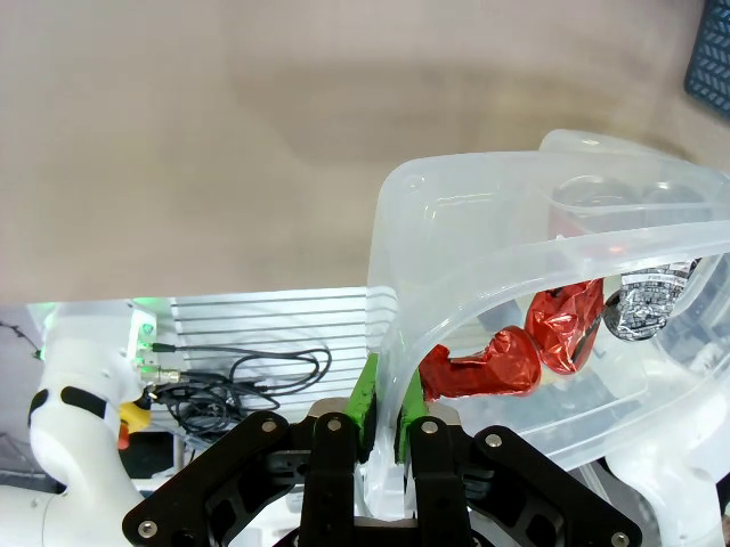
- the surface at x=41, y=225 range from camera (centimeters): 26
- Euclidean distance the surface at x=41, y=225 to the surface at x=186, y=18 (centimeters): 19
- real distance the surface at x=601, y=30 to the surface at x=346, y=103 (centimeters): 25
